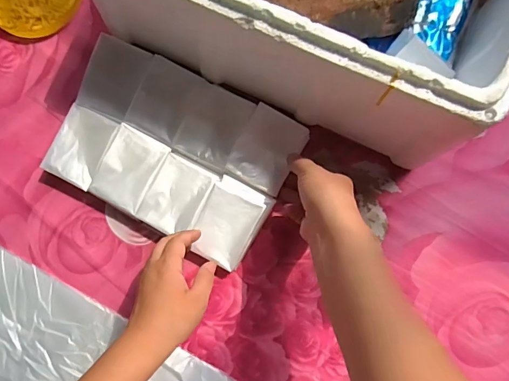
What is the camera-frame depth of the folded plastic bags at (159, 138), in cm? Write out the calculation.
Edges: (75, 97), (274, 203)
Actual size across the view ~ 25.3 cm
Size in the image = sqrt((274 - 75)**2 + (203 - 97)**2) = 225 px
Focal length ~ 400 px
Depth = focal length * actual size / size in the image = 400 * 25.3 / 225 = 45.0 cm
